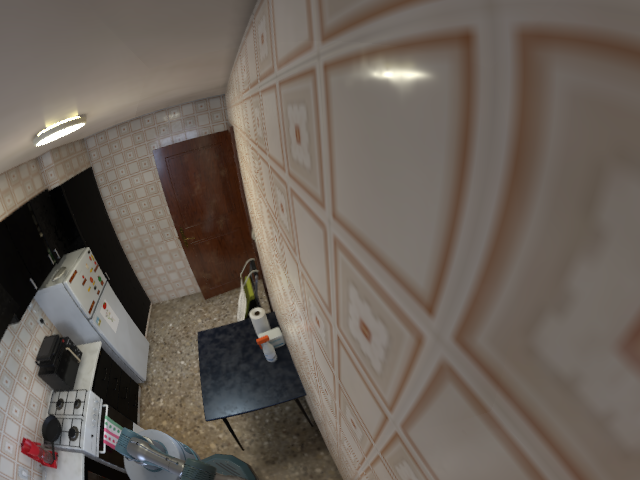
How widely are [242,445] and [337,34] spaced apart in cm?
242.5

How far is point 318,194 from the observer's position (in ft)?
0.821

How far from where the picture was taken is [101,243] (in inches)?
79.51

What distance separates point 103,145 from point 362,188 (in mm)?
3137

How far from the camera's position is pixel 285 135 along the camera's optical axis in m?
0.314

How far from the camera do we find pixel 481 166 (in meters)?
0.074

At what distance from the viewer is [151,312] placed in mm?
2899

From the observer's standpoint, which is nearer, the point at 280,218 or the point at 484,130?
the point at 484,130

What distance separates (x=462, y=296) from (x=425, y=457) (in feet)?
0.571

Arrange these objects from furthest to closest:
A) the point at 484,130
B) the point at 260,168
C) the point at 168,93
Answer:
the point at 168,93 > the point at 260,168 > the point at 484,130

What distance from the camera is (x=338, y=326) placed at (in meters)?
0.304

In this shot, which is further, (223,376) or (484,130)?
(223,376)

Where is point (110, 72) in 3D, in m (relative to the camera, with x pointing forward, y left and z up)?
(0.389, 0.541, 0.433)

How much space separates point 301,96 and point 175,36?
419 mm

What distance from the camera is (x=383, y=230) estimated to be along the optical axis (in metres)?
0.152

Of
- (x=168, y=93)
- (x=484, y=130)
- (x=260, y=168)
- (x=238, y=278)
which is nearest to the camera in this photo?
(x=484, y=130)

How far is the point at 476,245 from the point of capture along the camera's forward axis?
0.281 ft

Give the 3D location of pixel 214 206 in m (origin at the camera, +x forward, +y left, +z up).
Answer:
(2.663, 1.185, 0.376)

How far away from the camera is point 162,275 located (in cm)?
292.2

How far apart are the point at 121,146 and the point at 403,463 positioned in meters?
3.168

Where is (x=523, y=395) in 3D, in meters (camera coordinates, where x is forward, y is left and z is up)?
(0.066, -0.083, -0.064)

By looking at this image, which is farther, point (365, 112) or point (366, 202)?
point (366, 202)

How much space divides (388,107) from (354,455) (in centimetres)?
72.3
